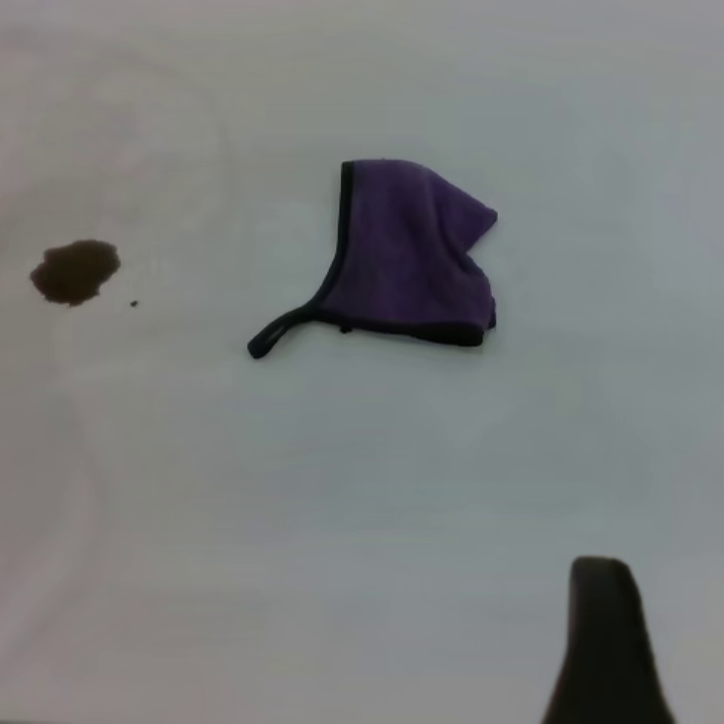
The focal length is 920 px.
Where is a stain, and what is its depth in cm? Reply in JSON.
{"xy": [76, 272], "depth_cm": 58.3}
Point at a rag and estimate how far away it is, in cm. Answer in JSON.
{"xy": [411, 257], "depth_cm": 58.2}
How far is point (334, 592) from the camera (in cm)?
47.6
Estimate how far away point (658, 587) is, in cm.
47.8
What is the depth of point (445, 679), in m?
0.454
